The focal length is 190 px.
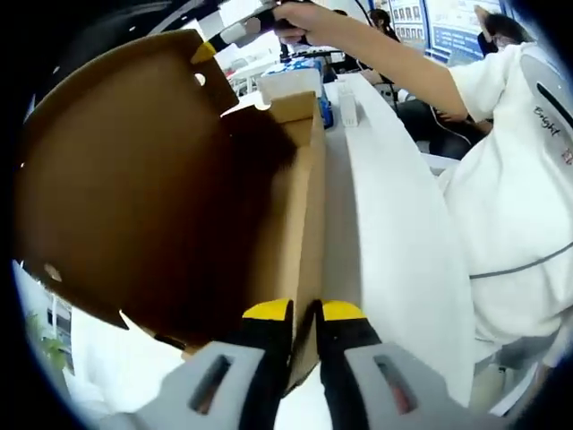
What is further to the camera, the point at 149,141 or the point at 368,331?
the point at 149,141

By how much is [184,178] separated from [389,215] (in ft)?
0.76

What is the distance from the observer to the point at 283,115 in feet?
0.80

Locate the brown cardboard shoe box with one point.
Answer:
(300, 224)

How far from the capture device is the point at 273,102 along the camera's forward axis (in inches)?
8.87

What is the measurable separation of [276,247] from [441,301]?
17.4cm

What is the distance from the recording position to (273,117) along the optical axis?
24.6cm

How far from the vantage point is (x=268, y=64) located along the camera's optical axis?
145.4 centimetres

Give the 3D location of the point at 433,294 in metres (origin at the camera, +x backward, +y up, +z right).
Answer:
(-0.130, -0.070, 0.122)

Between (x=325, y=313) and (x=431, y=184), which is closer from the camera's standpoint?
(x=325, y=313)

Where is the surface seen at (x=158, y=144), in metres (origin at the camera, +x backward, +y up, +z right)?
(-0.138, 0.073, -0.143)

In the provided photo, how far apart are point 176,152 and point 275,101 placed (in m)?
0.15

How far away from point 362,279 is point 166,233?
0.651 ft

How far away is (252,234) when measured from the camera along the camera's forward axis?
0.21m

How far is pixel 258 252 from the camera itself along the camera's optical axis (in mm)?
194

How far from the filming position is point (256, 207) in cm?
22.9

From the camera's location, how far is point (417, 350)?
4.17 inches

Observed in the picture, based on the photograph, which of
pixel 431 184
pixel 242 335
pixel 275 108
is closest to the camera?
pixel 242 335

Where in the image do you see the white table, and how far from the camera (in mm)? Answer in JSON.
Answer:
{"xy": [394, 242], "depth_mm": 170}
